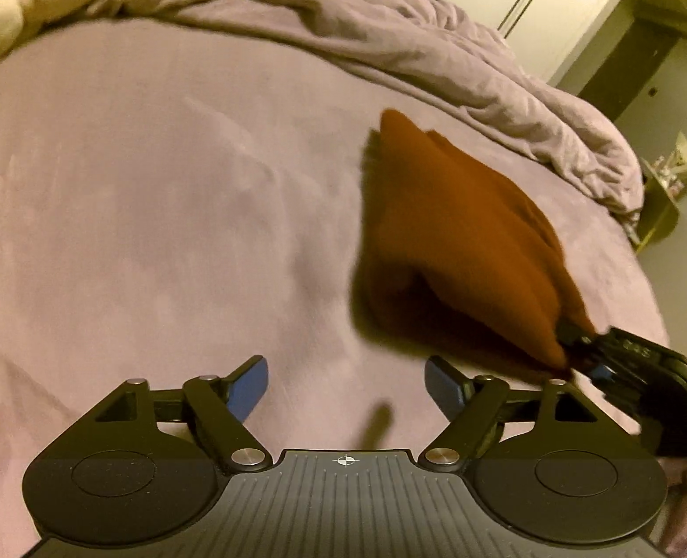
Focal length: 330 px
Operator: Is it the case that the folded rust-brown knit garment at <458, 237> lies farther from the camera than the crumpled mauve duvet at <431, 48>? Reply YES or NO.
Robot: NO
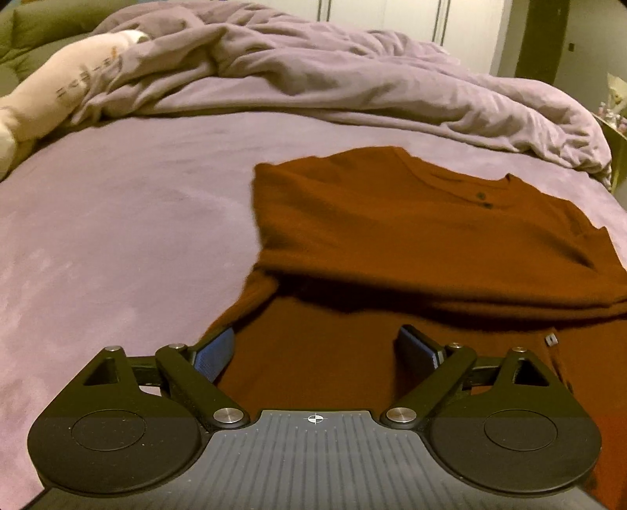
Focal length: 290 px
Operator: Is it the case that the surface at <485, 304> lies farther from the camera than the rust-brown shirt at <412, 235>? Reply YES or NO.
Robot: NO
